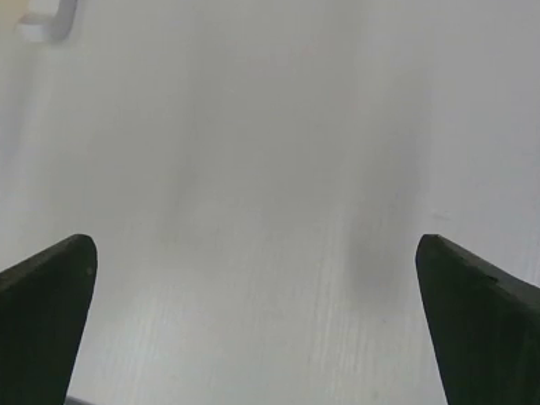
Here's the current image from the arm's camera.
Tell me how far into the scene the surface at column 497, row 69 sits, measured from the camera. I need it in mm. About 325 millimetres from the camera.
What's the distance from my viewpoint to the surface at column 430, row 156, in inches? I'd say 13.1 inches.
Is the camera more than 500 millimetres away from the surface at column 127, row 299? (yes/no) No.
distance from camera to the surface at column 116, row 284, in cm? Maybe 39.3 centimetres.
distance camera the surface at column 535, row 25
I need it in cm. 32.1 centimetres, roughly.
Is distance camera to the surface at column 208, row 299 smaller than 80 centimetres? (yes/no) Yes.
